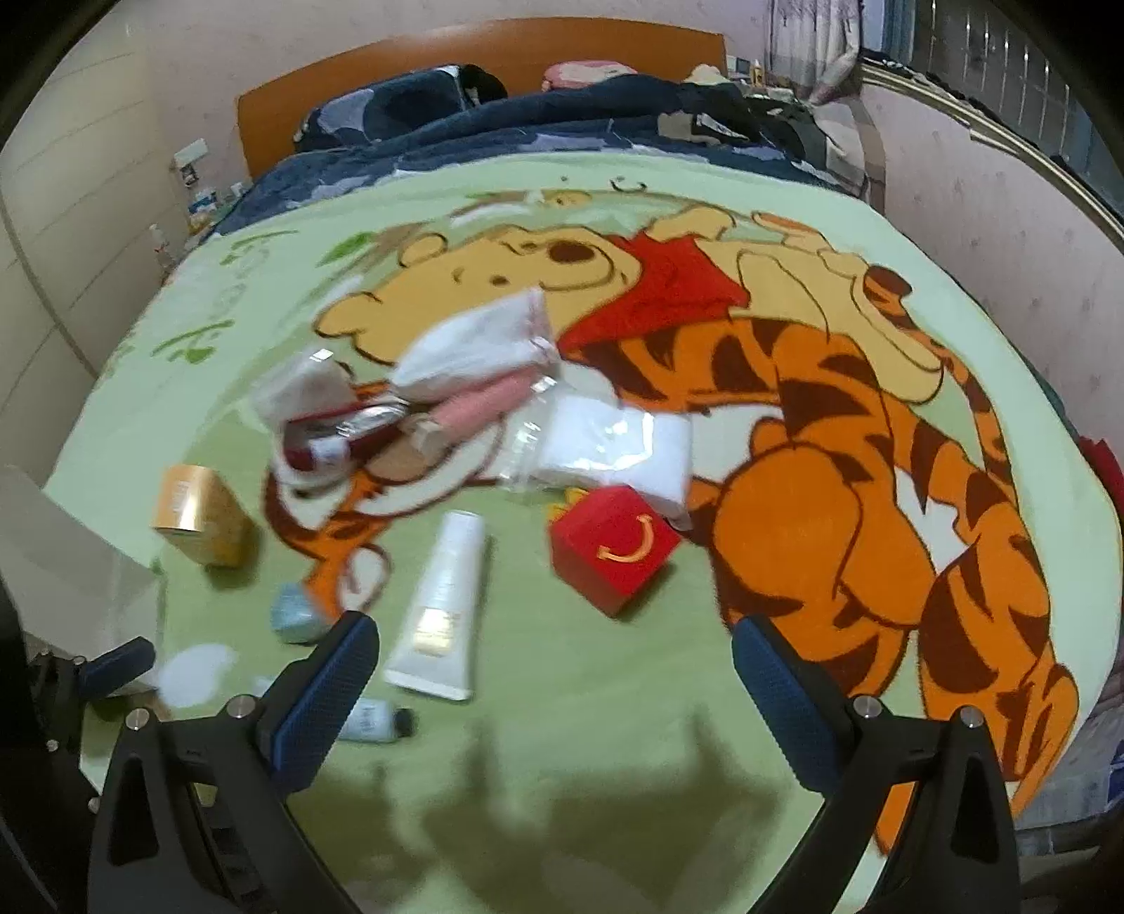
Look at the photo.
The estimated distance from the red box located at <611, 549> to the red-and-white pouch located at <421, 393> is 174 millimeters.
The estimated distance from the cream tube located at <442, 598> to the blue tube located at <375, 721> is 80 millimeters.
The physical width of the red box comes out to 62 millimeters.
